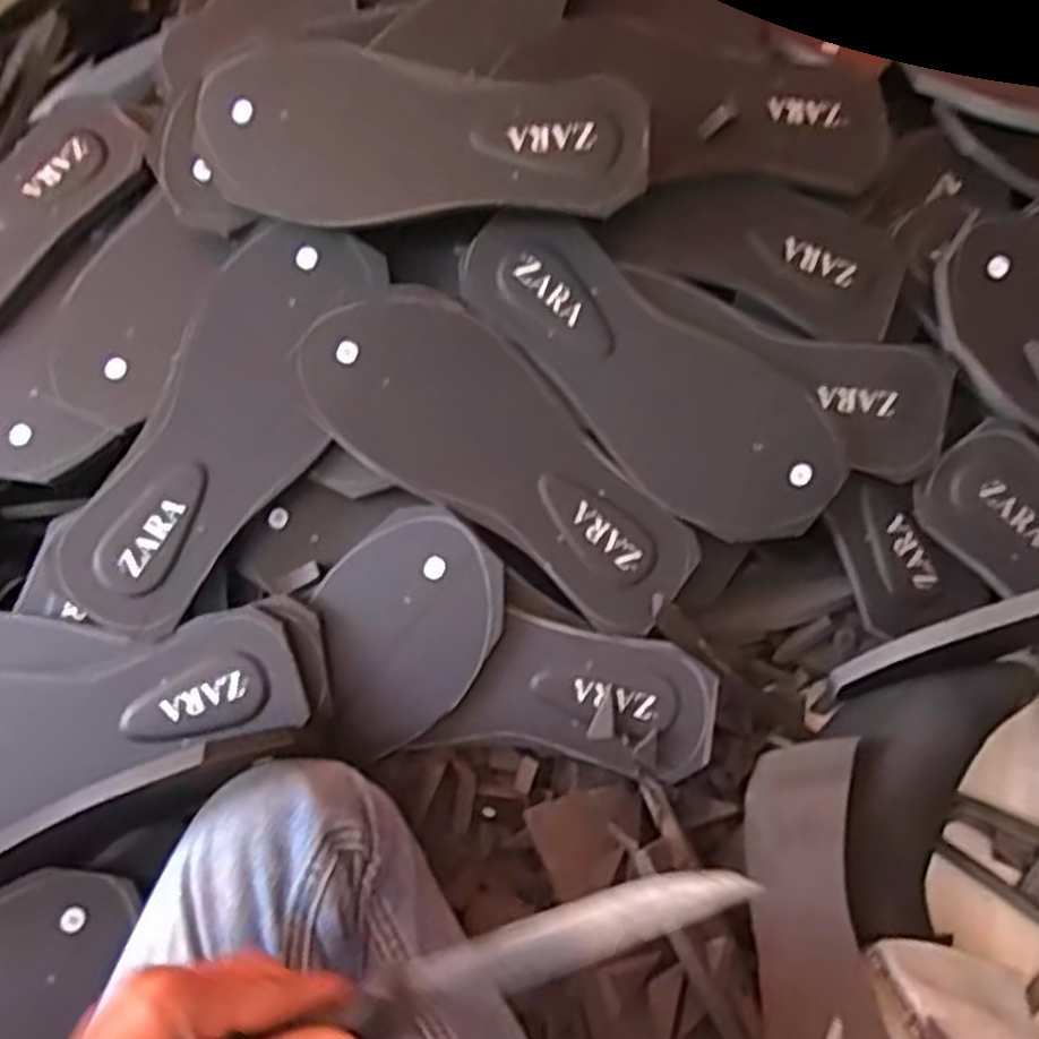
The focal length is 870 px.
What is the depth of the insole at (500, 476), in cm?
49.3
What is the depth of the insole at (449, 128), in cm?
47.6
